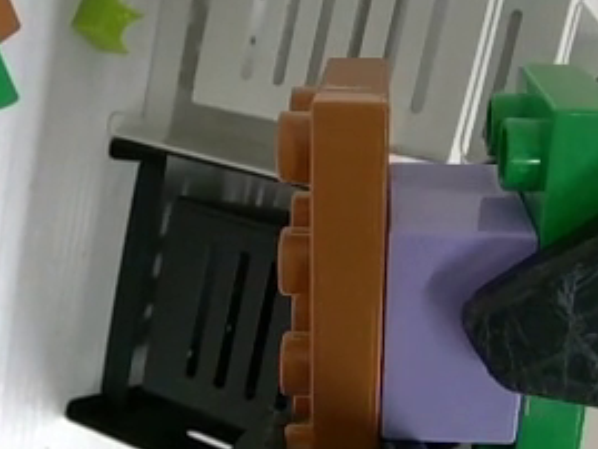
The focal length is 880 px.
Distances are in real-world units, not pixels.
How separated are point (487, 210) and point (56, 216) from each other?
22.2 centimetres

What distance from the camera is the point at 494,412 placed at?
119 millimetres

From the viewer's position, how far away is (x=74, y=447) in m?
0.345

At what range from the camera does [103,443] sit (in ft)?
1.180

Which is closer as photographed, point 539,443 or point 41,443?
point 539,443

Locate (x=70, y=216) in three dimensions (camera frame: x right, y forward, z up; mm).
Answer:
(-80, 317, 2)

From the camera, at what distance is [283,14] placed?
302 millimetres

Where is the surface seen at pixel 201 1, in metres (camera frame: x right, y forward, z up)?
(-0.035, 0.331, 0.080)

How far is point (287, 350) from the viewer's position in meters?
0.123

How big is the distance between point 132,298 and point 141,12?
0.104 meters

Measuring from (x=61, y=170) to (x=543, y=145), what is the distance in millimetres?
230

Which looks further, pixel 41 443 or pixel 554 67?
pixel 41 443

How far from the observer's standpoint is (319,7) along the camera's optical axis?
294 millimetres

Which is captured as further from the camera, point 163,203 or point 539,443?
point 163,203

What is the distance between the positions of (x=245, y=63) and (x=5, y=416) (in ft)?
0.487

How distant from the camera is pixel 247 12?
310 mm

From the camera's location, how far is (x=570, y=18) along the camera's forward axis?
1.097ft

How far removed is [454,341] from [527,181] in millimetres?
23

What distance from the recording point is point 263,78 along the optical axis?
0.306 metres

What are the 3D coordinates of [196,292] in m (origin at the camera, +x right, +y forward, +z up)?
(-0.037, 0.321, -0.025)

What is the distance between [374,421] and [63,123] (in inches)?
8.46
